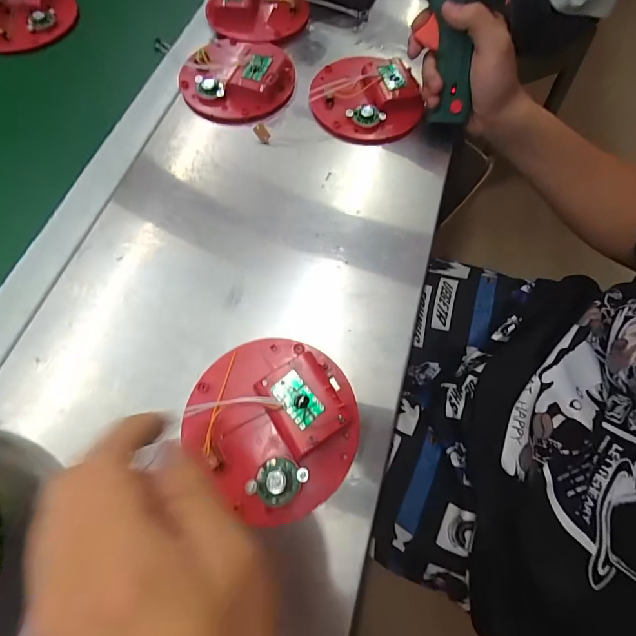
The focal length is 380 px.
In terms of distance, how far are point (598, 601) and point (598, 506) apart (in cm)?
6.1

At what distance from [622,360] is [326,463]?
254 mm

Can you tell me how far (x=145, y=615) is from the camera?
0.137 meters

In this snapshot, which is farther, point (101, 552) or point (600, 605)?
point (600, 605)

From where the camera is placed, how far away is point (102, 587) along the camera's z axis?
13.8 cm

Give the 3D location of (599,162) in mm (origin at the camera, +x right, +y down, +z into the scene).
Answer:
(283, -157, 347)

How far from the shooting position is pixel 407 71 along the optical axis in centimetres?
37.1

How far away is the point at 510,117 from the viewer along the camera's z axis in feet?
1.115

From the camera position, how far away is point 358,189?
1.767 ft

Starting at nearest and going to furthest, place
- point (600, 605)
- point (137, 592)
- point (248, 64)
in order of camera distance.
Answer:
point (137, 592) < point (600, 605) < point (248, 64)

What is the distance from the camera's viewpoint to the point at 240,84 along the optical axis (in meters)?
0.374

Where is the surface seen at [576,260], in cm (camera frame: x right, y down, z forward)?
(73.2, -16.6, 100.7)

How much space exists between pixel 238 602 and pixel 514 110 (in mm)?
418

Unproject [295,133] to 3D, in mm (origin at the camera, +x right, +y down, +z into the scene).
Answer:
(-24, -204, 398)

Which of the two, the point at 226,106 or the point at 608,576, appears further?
the point at 226,106

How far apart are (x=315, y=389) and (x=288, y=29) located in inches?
16.55

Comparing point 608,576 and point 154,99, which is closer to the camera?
point 608,576

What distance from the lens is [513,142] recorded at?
1.159 ft

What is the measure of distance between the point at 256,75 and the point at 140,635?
1.390 feet

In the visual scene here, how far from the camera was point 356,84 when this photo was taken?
359 millimetres

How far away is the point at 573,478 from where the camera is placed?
318 mm

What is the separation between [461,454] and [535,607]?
0.414ft

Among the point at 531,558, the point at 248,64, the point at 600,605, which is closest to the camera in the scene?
the point at 600,605
